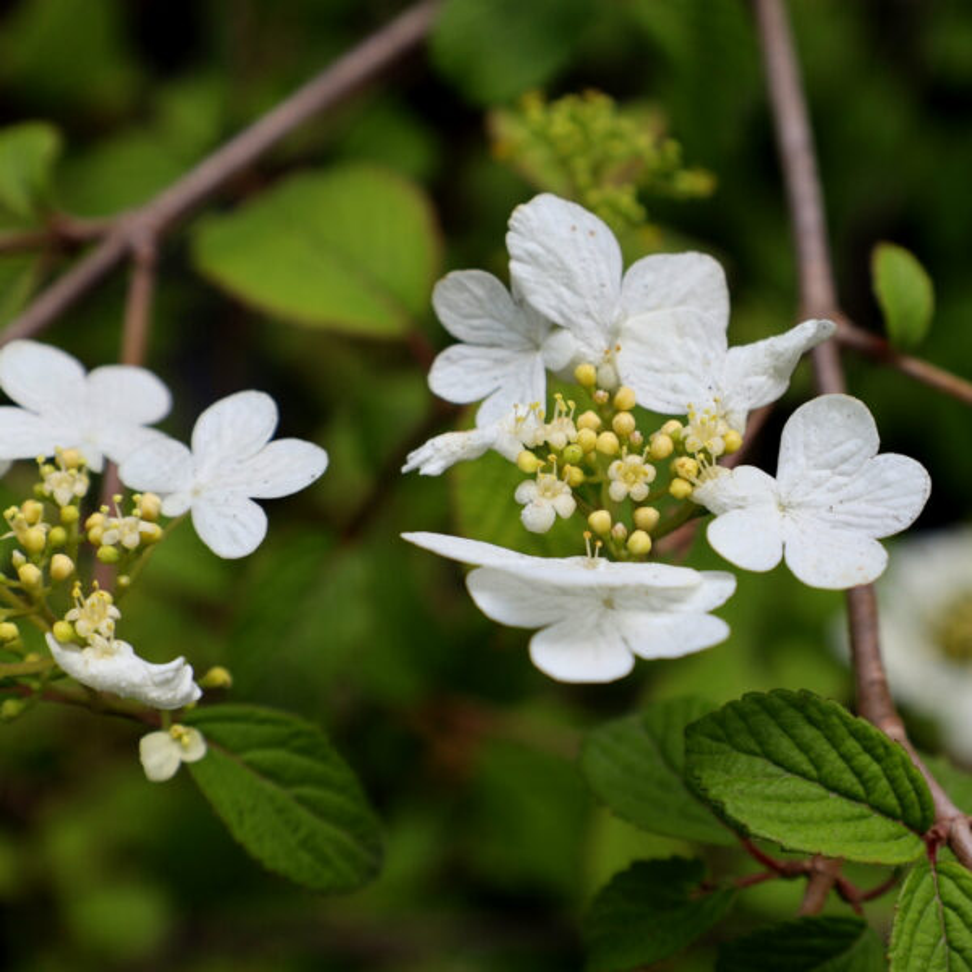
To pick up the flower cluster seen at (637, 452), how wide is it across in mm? 53 mm
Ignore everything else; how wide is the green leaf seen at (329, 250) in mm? 24 mm
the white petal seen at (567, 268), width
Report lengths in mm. 12 mm
